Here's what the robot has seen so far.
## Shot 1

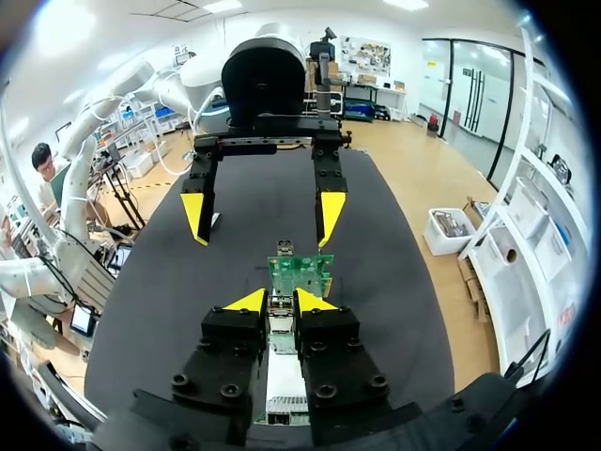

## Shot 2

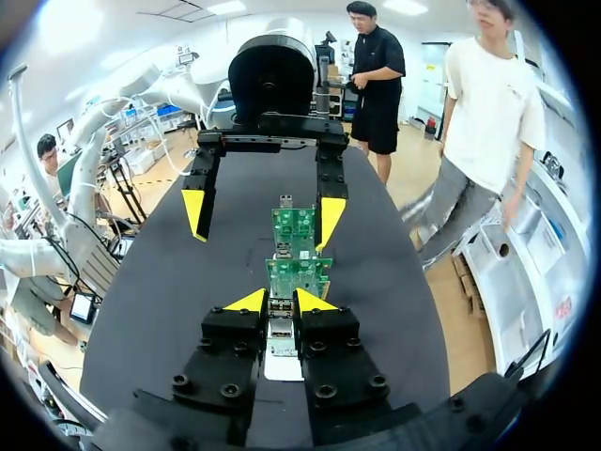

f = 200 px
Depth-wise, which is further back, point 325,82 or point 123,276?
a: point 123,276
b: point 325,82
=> b
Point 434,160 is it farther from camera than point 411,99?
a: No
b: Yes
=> a
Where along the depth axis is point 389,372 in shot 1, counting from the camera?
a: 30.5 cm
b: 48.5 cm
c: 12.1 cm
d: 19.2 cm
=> d
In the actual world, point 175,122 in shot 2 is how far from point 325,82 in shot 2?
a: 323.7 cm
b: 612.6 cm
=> a
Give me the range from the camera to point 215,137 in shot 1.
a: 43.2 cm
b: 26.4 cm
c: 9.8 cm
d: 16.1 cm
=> d
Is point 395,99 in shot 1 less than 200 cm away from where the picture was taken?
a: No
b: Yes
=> a
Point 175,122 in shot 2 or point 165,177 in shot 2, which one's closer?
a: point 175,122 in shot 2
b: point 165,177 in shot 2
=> b
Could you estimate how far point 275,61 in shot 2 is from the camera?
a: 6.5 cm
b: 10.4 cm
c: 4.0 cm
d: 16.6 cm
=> b
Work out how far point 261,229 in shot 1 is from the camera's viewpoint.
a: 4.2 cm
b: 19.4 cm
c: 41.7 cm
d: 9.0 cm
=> c
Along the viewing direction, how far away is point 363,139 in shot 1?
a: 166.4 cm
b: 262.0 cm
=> b
